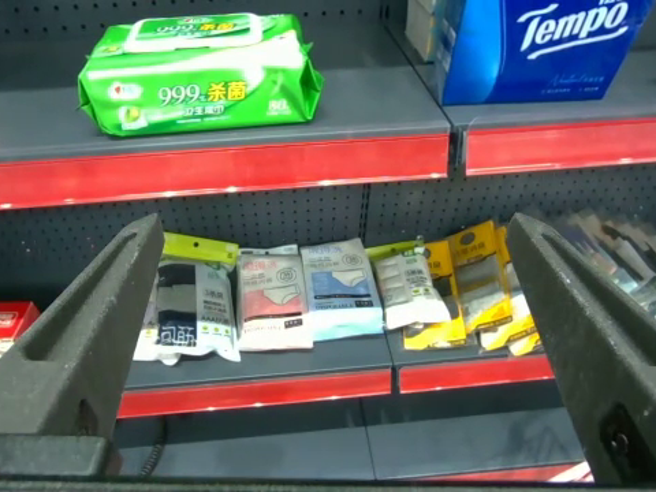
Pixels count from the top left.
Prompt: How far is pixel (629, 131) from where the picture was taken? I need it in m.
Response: 0.431

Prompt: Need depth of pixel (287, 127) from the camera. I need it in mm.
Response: 394

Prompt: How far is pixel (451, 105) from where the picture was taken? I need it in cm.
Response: 43.0

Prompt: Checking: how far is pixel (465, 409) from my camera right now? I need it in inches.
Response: 44.5

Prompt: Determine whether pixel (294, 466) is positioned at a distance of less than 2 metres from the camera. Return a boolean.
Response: True

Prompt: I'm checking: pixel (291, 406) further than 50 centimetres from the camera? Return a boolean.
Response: True

